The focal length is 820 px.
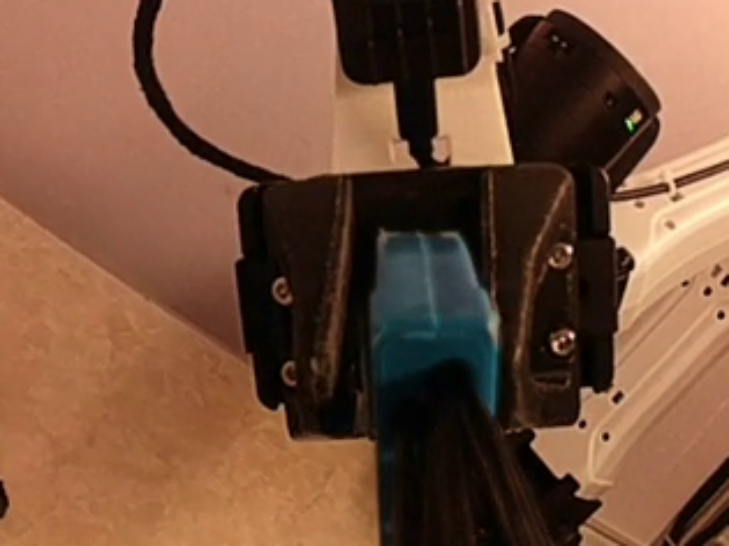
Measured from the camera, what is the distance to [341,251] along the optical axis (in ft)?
0.562

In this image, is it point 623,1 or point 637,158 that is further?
point 623,1

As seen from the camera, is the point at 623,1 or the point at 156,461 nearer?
the point at 156,461

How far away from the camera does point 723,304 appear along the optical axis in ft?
1.620

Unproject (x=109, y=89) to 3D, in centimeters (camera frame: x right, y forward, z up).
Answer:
(-24.4, 74.3, 17.4)

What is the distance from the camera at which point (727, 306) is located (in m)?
0.493

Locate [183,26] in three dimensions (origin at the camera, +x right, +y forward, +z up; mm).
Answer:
(-165, 707, 222)

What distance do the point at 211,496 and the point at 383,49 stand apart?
442 millimetres

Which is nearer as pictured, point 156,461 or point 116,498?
point 116,498

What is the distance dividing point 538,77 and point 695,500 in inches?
25.59

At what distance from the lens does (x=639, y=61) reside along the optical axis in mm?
651

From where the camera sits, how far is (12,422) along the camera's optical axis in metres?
0.513

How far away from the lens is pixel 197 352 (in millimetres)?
698

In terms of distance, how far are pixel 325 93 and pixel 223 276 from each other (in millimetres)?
206

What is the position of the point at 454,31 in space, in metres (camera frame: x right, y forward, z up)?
(0.021, 0.187, 0.057)

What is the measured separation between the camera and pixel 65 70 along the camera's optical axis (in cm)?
74.5

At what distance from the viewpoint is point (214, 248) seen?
777mm

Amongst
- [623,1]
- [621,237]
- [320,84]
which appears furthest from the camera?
[320,84]

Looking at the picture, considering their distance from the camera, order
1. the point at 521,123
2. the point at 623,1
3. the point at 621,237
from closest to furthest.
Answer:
the point at 521,123, the point at 621,237, the point at 623,1

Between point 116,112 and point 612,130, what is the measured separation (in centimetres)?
58.1

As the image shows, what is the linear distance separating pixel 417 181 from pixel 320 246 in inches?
1.08

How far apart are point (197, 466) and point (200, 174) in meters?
0.292

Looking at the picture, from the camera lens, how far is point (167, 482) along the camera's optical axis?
54.7 cm
